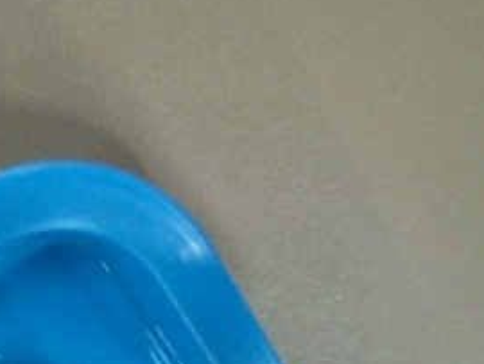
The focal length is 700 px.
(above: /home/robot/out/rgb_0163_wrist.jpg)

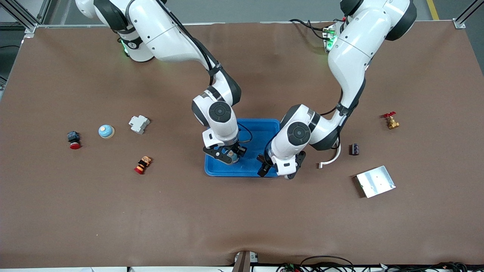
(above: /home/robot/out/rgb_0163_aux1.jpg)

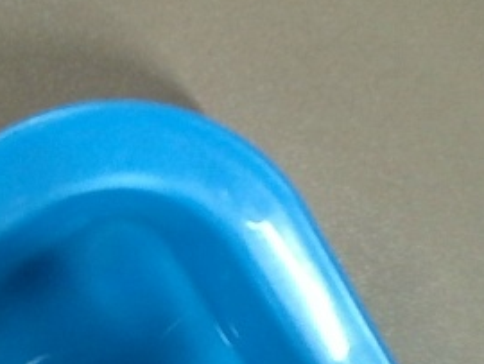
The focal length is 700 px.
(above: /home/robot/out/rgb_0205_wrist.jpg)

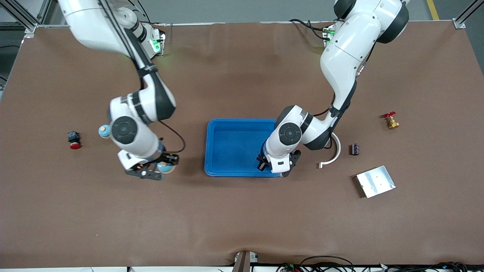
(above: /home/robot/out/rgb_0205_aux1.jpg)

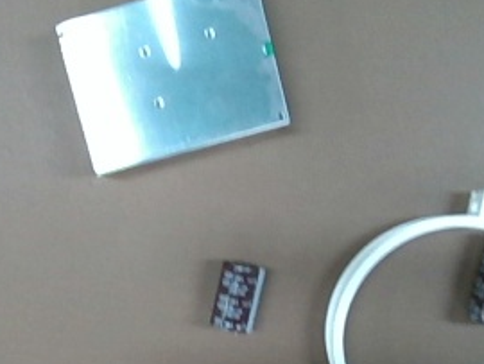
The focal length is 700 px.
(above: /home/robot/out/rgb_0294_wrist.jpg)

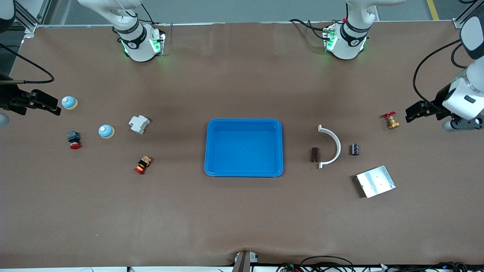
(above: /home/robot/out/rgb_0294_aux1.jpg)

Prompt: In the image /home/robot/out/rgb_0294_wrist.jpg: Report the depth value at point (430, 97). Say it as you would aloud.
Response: fifty-one centimetres

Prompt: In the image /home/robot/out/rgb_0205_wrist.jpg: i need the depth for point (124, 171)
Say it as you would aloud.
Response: eleven centimetres

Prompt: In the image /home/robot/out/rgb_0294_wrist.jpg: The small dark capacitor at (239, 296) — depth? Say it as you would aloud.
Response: forty-seven centimetres

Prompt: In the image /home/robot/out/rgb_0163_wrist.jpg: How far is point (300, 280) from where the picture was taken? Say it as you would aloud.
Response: eighteen centimetres

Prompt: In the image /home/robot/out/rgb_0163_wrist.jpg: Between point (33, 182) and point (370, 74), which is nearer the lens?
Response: point (33, 182)

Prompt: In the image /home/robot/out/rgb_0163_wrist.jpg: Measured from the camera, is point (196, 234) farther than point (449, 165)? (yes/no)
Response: no

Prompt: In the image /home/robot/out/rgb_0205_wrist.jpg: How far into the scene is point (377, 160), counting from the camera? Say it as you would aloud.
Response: fifteen centimetres

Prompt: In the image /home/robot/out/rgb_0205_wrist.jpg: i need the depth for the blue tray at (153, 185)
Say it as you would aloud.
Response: eleven centimetres

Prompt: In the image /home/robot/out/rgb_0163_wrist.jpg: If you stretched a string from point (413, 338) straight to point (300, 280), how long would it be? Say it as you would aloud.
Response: four centimetres

